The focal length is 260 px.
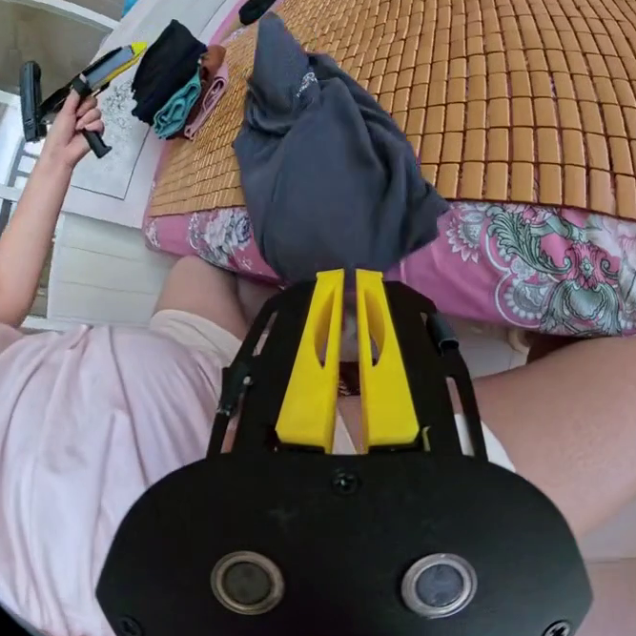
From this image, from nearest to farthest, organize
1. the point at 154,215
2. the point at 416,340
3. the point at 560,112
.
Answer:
the point at 416,340
the point at 560,112
the point at 154,215

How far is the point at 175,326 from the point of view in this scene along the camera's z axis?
429mm

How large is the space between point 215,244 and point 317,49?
0.47m

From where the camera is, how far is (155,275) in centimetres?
132.0

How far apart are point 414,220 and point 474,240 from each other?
0.205 ft

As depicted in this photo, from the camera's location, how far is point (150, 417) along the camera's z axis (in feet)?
0.63

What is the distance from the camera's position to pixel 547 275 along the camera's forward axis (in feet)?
0.57

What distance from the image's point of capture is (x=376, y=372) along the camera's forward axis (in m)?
0.07

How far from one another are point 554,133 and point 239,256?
1.658ft

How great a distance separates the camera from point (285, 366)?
0.260ft

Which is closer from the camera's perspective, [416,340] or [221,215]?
[416,340]

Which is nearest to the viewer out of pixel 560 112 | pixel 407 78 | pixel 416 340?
pixel 416 340

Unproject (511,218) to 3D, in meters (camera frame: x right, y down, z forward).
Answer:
(0.175, -0.084, 0.188)

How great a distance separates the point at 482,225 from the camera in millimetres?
206

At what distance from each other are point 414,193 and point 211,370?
0.29 meters

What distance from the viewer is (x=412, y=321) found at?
8.7 cm

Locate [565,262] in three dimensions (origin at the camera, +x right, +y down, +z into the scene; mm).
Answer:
(208, -37, 160)

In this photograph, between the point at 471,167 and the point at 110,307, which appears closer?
the point at 471,167

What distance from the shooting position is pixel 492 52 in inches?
6.49

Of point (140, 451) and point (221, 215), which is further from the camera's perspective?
point (221, 215)

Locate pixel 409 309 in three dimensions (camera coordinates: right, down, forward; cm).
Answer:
(3.2, -0.2, 9.1)

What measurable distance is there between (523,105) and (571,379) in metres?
0.27

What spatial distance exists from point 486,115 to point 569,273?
0.603 ft
